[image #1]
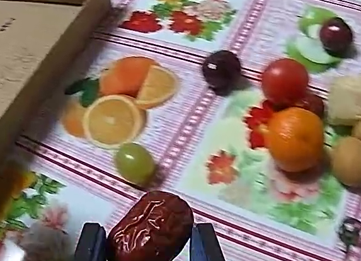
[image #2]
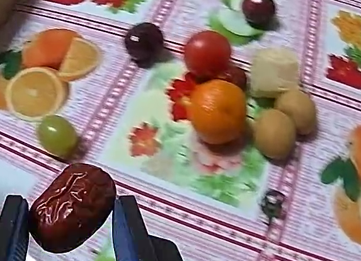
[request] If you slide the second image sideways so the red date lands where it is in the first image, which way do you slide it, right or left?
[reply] right
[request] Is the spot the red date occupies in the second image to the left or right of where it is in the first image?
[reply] left
